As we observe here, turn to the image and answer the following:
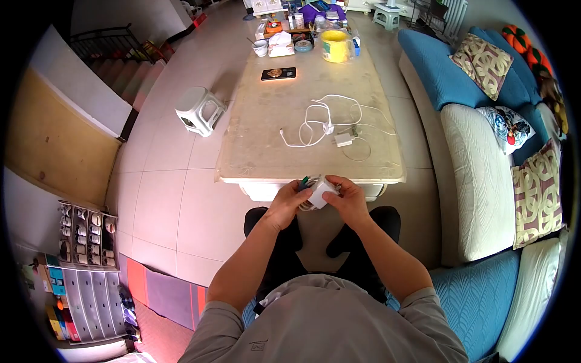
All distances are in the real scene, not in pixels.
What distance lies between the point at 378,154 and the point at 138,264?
1.793 meters

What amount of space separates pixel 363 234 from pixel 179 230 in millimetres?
1211

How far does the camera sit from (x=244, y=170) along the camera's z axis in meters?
0.653

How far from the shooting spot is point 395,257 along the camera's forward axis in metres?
0.313

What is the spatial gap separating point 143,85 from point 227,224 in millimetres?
2189

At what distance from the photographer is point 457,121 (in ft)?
2.044

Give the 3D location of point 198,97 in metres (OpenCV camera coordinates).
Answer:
(-0.632, -0.582, 1.090)

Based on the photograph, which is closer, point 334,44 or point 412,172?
point 334,44

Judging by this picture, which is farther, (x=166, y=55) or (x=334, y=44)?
(x=166, y=55)

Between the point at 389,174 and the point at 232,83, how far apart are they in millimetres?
1506

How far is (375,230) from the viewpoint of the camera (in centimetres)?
34.2

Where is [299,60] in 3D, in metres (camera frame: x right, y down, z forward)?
(0.050, -0.615, 0.801)

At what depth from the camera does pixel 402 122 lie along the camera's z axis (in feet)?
3.471

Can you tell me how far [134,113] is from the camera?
1.517 metres

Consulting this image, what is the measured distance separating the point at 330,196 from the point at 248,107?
22.57 inches

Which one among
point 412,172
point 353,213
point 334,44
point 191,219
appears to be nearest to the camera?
point 353,213

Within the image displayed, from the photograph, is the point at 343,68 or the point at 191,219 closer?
the point at 343,68

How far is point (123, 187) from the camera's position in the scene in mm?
1314

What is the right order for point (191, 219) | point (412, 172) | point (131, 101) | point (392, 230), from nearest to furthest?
1. point (392, 230)
2. point (412, 172)
3. point (191, 219)
4. point (131, 101)

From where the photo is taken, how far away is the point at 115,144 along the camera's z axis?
4.588ft

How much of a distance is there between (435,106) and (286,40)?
92.4 centimetres

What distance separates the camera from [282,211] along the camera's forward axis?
0.370 m

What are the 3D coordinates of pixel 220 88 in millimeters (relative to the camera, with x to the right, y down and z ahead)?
(-626, -840, 1459)
